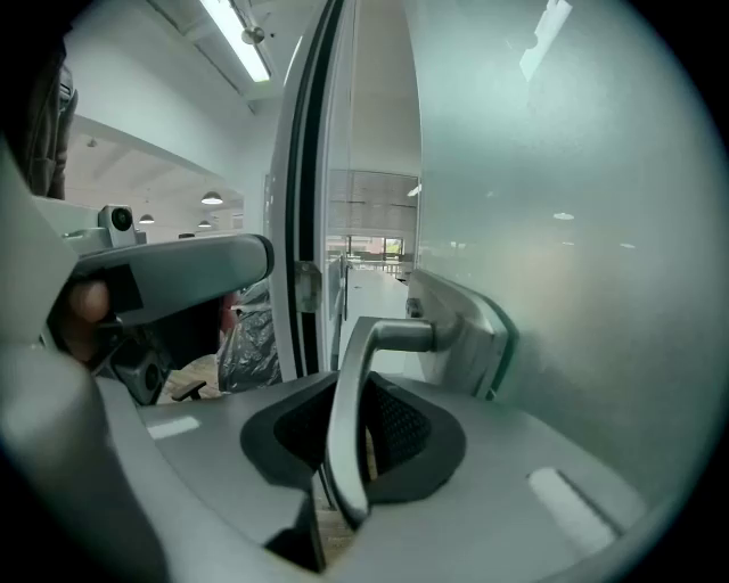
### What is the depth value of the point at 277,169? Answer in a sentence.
The distance between the lens and the point at 277,169 is 7.2 inches.

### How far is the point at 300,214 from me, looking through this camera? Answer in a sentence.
The camera's distance to the point at 300,214 comes out to 8.6 inches.

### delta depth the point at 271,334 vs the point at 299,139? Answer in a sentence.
Along the optical axis, the point at 271,334 is offset behind the point at 299,139 by 34.6 inches.

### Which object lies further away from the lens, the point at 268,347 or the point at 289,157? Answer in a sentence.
Given the point at 268,347 and the point at 289,157, the farther one from the lens is the point at 268,347.

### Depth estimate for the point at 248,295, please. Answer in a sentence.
The point at 248,295 appears at a camera distance of 43.2 inches.

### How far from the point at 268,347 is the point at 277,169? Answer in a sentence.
A straight line from the point at 277,169 to the point at 268,347 would be 44.7 inches long.

